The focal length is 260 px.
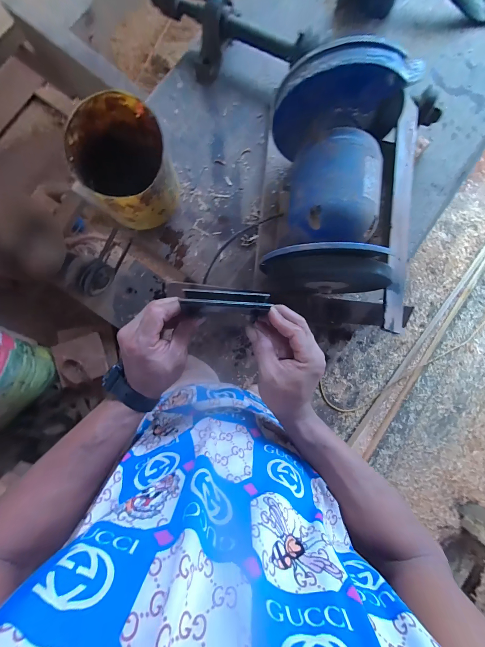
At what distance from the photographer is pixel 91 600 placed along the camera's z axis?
0.157m

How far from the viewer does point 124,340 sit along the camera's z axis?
0.298 meters

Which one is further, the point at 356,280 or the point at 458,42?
the point at 458,42

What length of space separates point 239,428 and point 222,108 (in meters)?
0.666

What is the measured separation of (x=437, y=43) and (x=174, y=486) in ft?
3.529

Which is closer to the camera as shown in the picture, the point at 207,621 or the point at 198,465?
the point at 207,621

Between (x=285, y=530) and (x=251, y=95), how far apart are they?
795 millimetres

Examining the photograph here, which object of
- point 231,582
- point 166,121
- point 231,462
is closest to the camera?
point 231,582

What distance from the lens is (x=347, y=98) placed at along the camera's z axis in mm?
395

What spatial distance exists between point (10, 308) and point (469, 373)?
101.79 inches

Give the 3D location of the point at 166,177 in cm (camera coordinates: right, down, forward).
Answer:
(-13.3, -25.6, 46.3)

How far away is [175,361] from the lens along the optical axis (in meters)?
0.318

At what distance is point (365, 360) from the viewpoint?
145.6 centimetres

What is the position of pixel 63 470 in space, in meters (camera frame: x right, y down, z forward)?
(-0.206, 0.168, 0.302)

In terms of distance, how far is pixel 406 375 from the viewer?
55.07 inches

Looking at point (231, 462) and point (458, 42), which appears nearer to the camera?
point (231, 462)

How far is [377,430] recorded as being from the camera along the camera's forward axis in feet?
4.486

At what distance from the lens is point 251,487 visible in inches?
11.00

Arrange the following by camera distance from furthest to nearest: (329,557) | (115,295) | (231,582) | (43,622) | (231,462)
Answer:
(115,295), (231,462), (329,557), (231,582), (43,622)

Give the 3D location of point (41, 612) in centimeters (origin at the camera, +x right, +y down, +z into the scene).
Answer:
(-11.2, 16.1, 14.7)

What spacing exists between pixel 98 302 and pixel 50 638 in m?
1.221

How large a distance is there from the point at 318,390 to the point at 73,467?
1.290 metres

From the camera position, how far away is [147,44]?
1355mm
